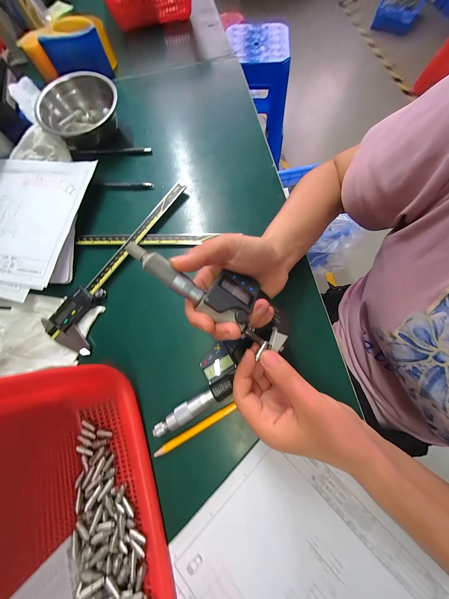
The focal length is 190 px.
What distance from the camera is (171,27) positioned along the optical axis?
40.6 cm

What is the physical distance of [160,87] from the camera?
37.7cm

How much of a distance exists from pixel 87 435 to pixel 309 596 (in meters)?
0.27

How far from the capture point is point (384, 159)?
182 millimetres

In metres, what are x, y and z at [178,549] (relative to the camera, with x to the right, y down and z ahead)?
(-0.046, 0.253, 0.192)

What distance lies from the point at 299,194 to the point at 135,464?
372 mm

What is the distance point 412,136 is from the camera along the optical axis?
16.1 centimetres

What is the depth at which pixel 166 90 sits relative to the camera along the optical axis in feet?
1.23

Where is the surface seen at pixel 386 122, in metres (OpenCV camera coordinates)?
(0.171, -0.186, 0.200)

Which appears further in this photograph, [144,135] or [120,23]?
[120,23]

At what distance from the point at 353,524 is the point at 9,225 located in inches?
21.97

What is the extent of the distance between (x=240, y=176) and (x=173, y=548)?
0.48 meters

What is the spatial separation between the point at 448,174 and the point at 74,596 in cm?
46.5

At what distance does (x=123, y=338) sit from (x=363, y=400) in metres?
0.36

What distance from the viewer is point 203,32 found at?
1.369ft

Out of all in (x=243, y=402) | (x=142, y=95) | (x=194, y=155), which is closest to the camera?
(x=243, y=402)

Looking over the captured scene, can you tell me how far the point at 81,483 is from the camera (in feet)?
0.65

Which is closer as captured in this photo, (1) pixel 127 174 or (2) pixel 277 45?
(1) pixel 127 174

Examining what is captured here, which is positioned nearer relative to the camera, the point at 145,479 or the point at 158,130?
the point at 145,479

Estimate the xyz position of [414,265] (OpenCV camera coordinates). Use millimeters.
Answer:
(175, -32, 175)

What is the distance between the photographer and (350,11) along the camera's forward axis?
4.702 ft

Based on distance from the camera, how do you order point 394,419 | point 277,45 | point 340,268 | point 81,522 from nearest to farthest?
point 81,522 → point 394,419 → point 340,268 → point 277,45

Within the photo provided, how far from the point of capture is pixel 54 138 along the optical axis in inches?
11.57
